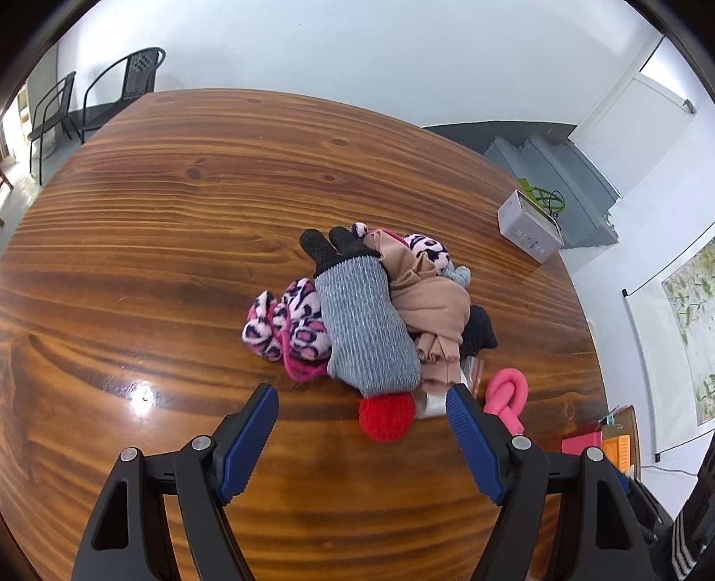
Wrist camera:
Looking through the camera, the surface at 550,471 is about 61 mm away.
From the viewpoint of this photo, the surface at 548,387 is 278 mm away.
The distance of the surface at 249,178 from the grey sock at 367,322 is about 245 mm.
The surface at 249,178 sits 278 mm from the camera.
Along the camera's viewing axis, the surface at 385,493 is 175 mm out.
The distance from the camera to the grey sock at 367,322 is 160 mm.
